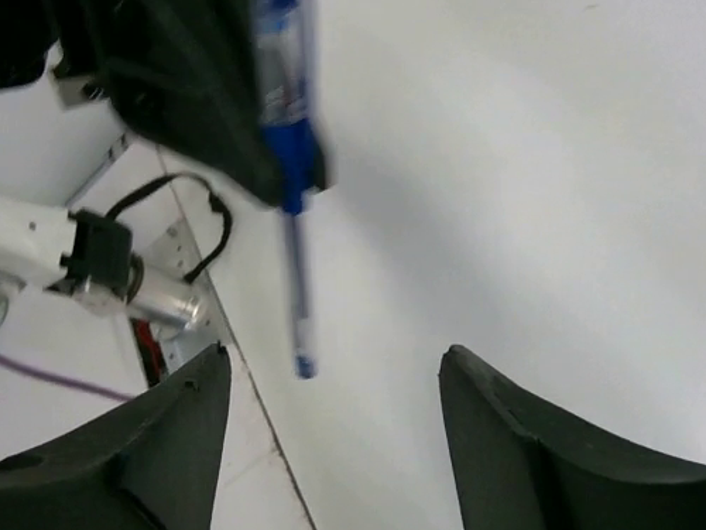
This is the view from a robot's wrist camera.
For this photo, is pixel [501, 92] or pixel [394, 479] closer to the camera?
pixel [394, 479]
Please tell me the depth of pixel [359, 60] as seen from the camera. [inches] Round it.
25
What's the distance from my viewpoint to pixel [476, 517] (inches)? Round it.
4
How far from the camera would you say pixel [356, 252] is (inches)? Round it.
21
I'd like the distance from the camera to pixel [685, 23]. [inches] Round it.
18
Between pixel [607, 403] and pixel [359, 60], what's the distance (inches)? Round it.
17
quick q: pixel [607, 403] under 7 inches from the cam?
no
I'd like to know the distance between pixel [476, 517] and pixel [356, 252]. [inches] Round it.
17
